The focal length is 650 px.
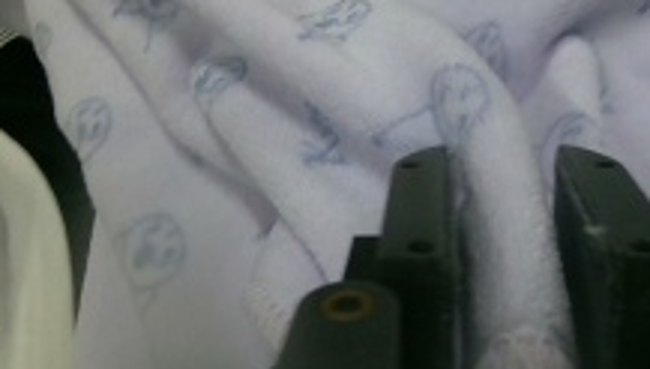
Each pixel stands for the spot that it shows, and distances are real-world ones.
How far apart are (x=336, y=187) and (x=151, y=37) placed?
8.2 cm

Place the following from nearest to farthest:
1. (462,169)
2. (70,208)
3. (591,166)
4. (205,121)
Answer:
(591,166), (462,169), (205,121), (70,208)

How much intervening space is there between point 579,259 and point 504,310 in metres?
0.01

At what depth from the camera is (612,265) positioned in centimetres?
7.0

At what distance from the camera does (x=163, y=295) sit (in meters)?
0.14

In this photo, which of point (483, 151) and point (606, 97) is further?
point (606, 97)

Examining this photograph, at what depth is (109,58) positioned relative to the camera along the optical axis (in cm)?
19.4

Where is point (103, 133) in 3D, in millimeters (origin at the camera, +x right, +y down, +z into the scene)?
(-55, -13, 178)

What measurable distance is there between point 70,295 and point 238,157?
0.447ft

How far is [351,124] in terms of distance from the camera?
0.14 meters

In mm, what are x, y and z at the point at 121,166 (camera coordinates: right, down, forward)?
(-48, -5, 169)

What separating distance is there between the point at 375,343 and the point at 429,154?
4.9 cm

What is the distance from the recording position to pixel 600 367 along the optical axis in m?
0.07

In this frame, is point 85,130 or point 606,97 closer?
point 606,97

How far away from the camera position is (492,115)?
0.371ft

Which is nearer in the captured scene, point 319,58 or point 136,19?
point 319,58

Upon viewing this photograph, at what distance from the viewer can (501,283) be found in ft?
0.29

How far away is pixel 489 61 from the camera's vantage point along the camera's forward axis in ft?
0.47

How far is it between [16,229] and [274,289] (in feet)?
0.61

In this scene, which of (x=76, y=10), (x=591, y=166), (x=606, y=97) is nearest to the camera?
(x=591, y=166)

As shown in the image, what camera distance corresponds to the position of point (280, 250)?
0.14 m

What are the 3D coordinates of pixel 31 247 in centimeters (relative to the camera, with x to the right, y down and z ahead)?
(-11.0, 2.4, 27.4)
